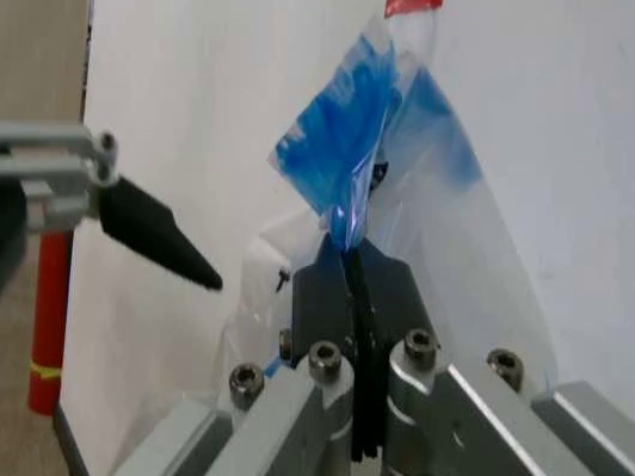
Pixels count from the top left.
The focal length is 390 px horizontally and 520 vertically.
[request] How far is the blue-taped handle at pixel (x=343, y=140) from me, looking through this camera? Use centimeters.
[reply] 13.8
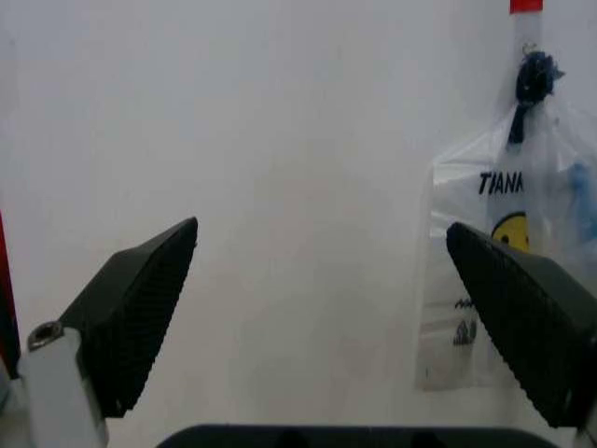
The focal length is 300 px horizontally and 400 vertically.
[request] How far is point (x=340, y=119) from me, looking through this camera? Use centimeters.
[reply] 45.5
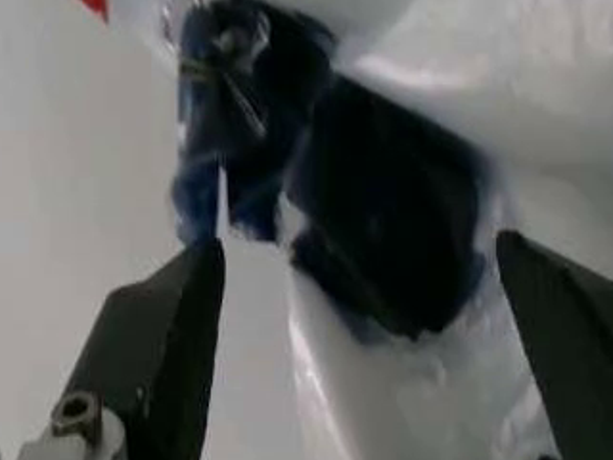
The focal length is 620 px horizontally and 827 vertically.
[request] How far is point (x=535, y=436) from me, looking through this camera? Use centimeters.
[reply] 15.0
